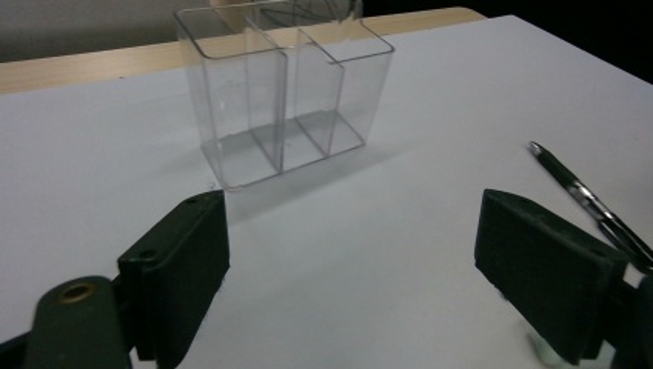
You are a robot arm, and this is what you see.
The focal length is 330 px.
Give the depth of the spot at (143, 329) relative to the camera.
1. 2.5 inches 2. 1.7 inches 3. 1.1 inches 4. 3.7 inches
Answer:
1
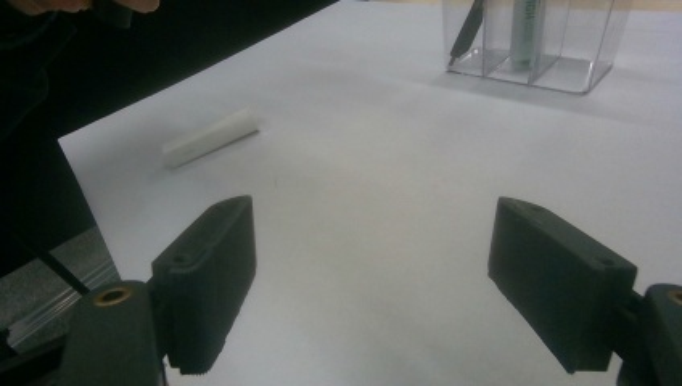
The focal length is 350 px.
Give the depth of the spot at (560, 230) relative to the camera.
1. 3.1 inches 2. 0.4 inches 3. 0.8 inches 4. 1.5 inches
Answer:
1
